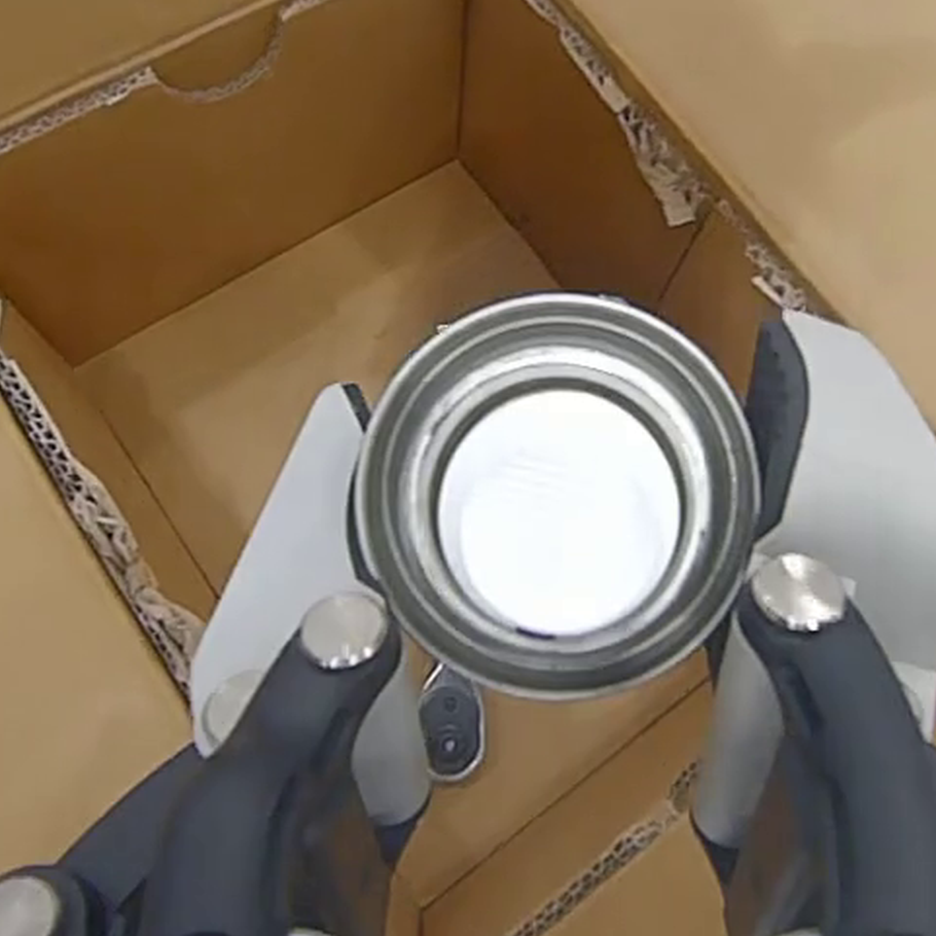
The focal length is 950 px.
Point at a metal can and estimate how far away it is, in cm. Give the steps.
Position in the image: (553, 497)
Opposite edges: (503, 687), (611, 300)
Apparent size = √((611 - 503)² + (687 - 300)²) = 402 px
Actual size ≈ 3.8 cm
Depth = focal length × actual size / apparent size = 950 × 3.8 / 402 = 9.0 cm
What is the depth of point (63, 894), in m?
0.072
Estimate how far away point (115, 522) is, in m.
0.279
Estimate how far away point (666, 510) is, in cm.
9.0
